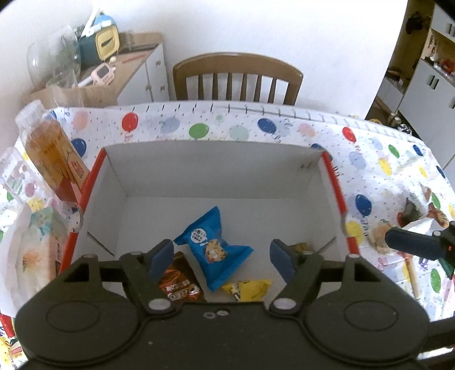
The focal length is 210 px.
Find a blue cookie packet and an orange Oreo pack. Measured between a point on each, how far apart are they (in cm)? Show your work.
Blue cookie packet: pixel (212, 248), depth: about 23.2 cm
Orange Oreo pack: pixel (182, 287), depth: about 19.8 cm
Offset across the image: about 4.5 cm
Depth offset = 23.2 - 19.8 = 3.4 cm
Distance = sqrt(offset across the image^2 + depth offset^2) = sqrt(4.5^2 + 3.4^2) = 5.6 cm
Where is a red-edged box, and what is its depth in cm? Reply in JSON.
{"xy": [335, 182], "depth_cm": 21.0}
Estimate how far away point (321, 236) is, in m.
0.23
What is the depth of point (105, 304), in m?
0.05
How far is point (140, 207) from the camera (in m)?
0.30
